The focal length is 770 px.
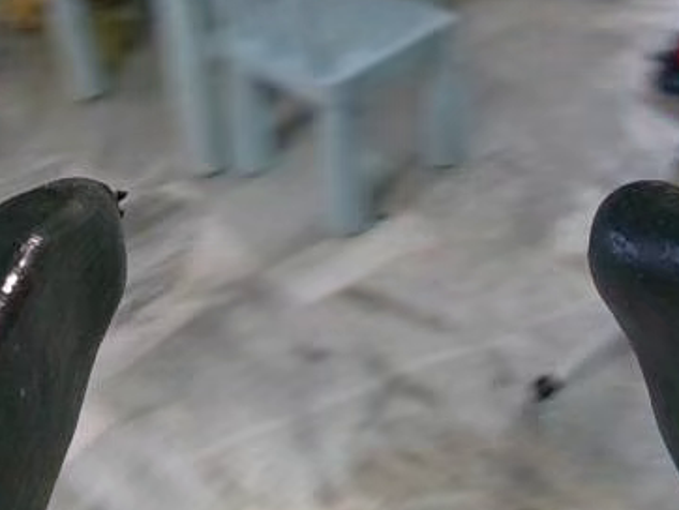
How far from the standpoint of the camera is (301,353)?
1091 millimetres

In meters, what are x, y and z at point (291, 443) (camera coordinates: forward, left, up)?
(0.993, 0.062, -0.237)

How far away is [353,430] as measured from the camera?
99.8 centimetres

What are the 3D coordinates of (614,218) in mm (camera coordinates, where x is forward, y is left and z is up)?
(99, -35, 5)

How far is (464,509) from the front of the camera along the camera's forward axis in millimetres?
920

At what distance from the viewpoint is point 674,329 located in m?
0.087

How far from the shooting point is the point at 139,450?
1.000m

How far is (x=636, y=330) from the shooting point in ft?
0.318

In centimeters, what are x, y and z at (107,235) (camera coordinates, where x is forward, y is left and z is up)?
(9.4, 2.9, 0.2)

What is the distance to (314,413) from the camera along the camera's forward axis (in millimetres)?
1020

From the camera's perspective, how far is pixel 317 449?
0.984m

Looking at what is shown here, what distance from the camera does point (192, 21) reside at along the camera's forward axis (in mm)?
1199
